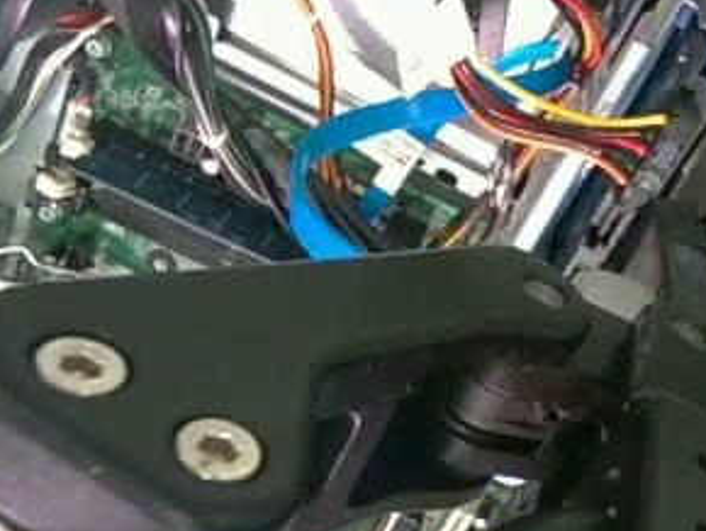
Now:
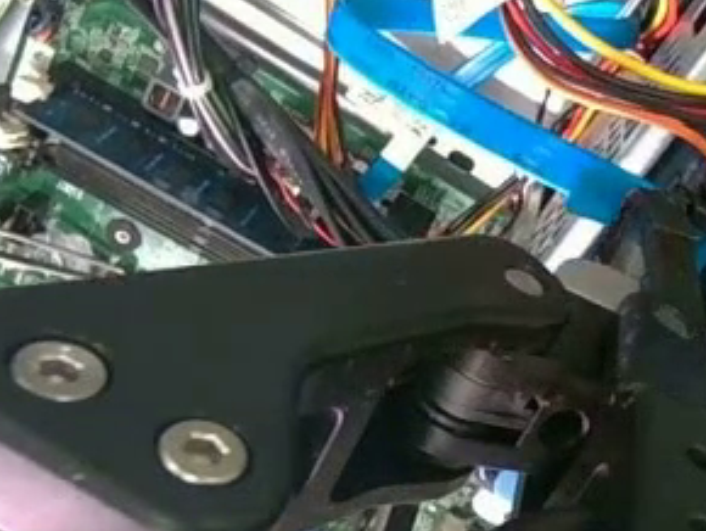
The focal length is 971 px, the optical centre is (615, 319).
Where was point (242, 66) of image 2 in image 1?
[252, 115]
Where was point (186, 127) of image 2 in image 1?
[208, 168]
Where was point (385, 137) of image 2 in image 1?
[376, 166]
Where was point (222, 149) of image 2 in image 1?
[240, 185]
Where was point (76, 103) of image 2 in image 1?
[114, 154]
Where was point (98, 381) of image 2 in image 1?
on the gripper
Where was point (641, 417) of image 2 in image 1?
on the gripper
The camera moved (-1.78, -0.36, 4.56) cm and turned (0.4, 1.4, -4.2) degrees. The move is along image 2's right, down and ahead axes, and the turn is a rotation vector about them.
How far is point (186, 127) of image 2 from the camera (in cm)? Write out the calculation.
Match in image 1: (208, 168)
Lens distortion: small
Corrected for the turn = (208, 168) rotated by (-0.4, -1.4, 4.2) degrees = (192, 143)
Disparity in y = 143 − 127 = 16 px
Pixels from centre = 143 − 319 = -176 px
Depth = (focal length × move down − pixels from centre × move ahead) ÷ disparity = (971 × (-0.36) − (-176) × 4.56) ÷ 16 = (-349.56 − (-802.56)) ÷ 16 = 453 ÷ 16 = 28.3 cm
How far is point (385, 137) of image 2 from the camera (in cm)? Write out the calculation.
Match in image 1: (376, 166)
Lens distortion: small
Corrected for the turn = (376, 166) rotated by (-0.4, -1.4, 4.2) degrees = (363, 154)
Disparity in x = 363 − 385 = -22 px
Pixels from centre = 363 − 615 = -252 px
Depth = (focal length × move right − pixels from centre × move ahead) ÷ disparity = (971 × (-1.78) − (-252) × 4.56) ÷ (-22) = (-1728.38 − (-1149.12)) ÷ (-22) = -579.26 ÷ (-22) = 26.3 cm
